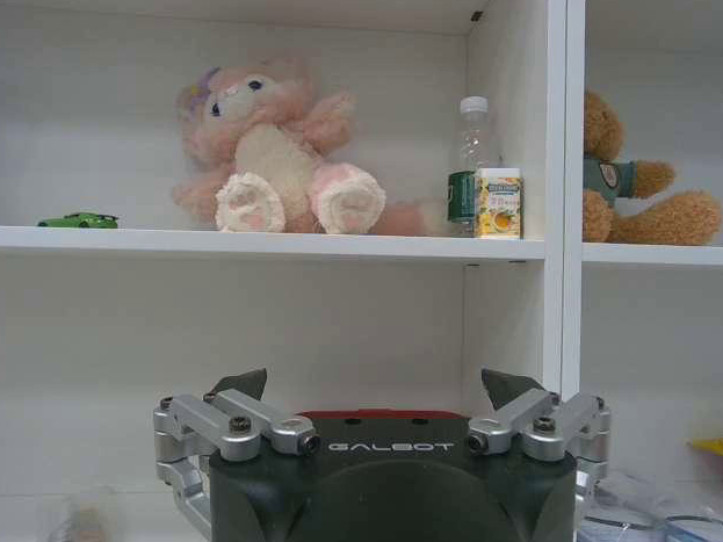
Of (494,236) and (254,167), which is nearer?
(494,236)

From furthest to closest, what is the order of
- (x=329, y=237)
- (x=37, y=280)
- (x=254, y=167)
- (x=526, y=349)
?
1. (x=37, y=280)
2. (x=254, y=167)
3. (x=526, y=349)
4. (x=329, y=237)

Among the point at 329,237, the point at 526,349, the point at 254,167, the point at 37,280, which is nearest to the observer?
the point at 329,237

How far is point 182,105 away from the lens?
609mm

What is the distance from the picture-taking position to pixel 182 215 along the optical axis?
63.2 cm

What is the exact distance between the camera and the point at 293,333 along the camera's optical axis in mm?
645

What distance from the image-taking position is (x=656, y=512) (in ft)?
1.83

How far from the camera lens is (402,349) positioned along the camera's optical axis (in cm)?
66.1

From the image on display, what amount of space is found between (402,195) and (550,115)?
258 mm

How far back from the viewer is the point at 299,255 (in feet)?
1.49

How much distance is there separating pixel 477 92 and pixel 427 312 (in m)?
0.32

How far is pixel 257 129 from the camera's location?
54.2 centimetres

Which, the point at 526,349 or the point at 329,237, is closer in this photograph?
the point at 329,237

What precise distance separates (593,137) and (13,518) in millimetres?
869

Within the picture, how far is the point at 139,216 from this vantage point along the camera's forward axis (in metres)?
0.63

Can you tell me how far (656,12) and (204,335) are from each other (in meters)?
0.75

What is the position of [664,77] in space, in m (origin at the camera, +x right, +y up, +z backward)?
(0.469, 0.301, -0.708)

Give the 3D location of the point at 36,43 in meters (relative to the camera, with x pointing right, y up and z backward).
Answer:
(-0.448, 0.314, -0.615)

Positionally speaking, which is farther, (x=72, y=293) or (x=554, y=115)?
(x=72, y=293)

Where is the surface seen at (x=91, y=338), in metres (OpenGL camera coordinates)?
(-0.374, -0.093, -0.617)

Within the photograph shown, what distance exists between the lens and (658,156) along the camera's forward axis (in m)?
0.71

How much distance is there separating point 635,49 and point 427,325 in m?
0.53

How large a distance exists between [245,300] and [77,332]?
23.4 centimetres
